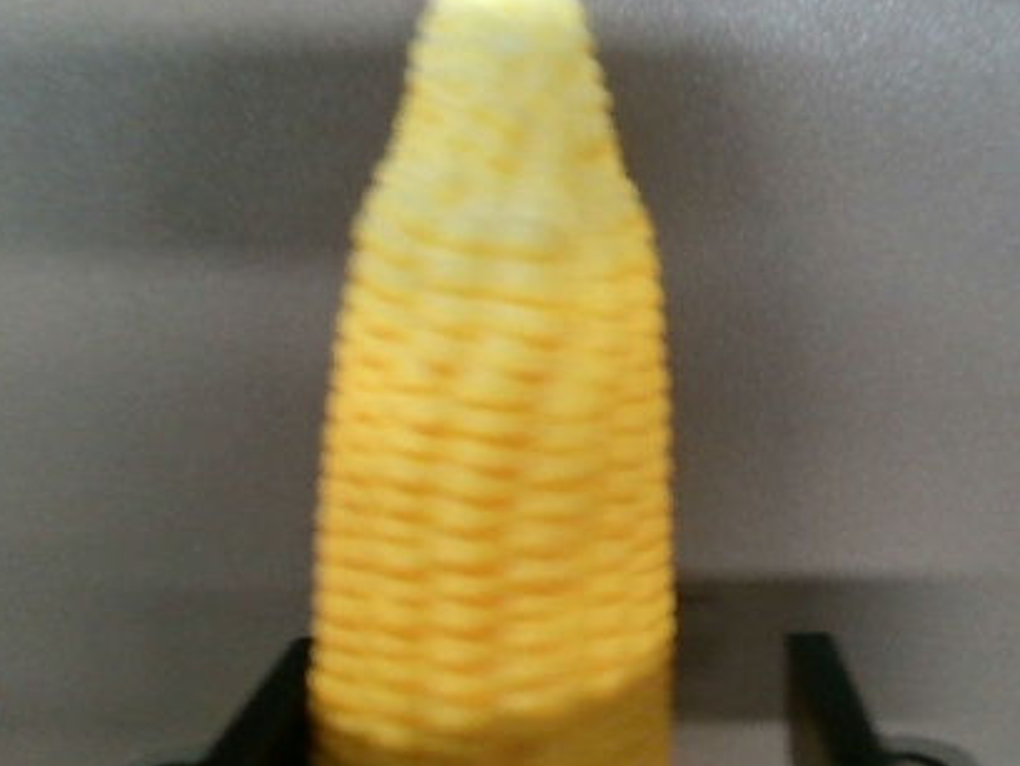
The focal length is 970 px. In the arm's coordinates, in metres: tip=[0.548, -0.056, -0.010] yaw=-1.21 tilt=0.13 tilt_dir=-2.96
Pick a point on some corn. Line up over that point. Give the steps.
Corn: pixel (492, 585)
Where the gripper would land: (566, 667)
Gap right in the picture ≈ -0.005 m
Gap up in the picture ≈ 0.037 m
Picture right, in the arm's axes = (cos(yaw), sin(yaw)) = (cos(-1.21), sin(-1.21)) = (0.353, -0.936)
Picture up, in the arm's axes = (-sin(yaw), cos(yaw)) = (0.936, 0.353)
Move = gap right × picture right + gap up × picture up = -0.005 × (0.353, -0.936) + 0.037 × (0.936, 0.353) = (0.033, 0.018) m
New position = tip + move = (0.548, -0.056) + (0.033, 0.018) = (0.581, -0.038) m
Length of the move = √(0.033² + 0.018²) = 0.038 m
Lined up before the move (within 0.02 m)? 0.038 ≥ 0.02, so no
